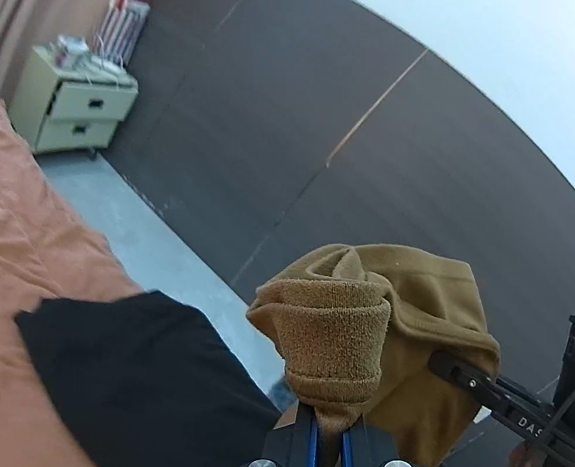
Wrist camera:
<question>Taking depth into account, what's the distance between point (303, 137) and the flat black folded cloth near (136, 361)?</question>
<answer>They're about 98.8 cm apart.</answer>
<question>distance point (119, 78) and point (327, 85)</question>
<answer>Straight line: 85.5 cm.</answer>
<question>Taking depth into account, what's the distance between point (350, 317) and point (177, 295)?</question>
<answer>My estimate is 122.2 cm.</answer>
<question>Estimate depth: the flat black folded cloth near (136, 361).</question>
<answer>Somewhere near 39.5 cm.</answer>
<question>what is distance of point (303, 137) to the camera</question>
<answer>Maybe 122.1 cm.</answer>
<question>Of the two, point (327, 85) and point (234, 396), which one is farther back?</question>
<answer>Point (327, 85), by depth.</answer>
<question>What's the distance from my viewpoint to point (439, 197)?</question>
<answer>The camera is 108.6 cm from point (439, 197).</answer>
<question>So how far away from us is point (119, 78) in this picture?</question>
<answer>About 129.3 cm.</answer>
